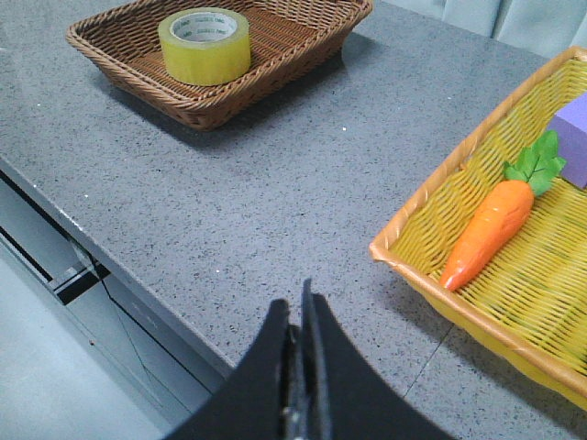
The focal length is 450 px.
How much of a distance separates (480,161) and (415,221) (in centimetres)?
12.3

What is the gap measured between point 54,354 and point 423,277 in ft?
3.92

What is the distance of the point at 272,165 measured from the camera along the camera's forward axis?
48.4cm

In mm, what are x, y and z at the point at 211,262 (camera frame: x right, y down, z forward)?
(-69, 47, 395)

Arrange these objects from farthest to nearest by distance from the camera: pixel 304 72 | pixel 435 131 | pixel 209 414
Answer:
pixel 304 72 > pixel 435 131 > pixel 209 414

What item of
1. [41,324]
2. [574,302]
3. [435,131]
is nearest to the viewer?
[574,302]

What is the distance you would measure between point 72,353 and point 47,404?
5.31 inches

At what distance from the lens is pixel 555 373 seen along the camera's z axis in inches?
10.51

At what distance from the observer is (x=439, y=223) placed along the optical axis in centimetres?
37.9

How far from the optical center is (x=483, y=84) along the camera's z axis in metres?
0.60

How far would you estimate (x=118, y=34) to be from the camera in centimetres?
58.4

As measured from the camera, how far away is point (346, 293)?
0.38 metres

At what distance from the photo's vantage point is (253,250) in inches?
15.94

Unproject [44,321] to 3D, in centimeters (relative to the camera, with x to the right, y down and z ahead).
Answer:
(-68.4, 31.1, 126.6)

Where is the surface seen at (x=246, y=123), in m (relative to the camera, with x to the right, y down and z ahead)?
(-0.052, -0.102, 0.533)

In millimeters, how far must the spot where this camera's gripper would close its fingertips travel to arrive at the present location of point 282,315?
19

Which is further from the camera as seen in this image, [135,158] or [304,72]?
[304,72]

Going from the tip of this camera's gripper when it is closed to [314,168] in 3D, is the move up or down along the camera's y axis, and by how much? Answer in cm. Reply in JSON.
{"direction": "up", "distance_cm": 7.6}

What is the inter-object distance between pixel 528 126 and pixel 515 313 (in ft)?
0.71

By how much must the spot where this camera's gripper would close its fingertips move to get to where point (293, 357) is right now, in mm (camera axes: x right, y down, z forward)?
(-2, -1, -23)

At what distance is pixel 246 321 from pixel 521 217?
0.25 meters

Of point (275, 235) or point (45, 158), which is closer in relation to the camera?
point (275, 235)

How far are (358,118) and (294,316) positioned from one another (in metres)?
0.47

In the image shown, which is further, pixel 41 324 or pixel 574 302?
pixel 41 324

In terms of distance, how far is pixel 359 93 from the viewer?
1.905 ft

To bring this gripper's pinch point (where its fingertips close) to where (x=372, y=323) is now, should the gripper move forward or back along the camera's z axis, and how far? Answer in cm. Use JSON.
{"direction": "forward", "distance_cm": 24.1}

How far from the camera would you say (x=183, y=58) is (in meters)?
0.53
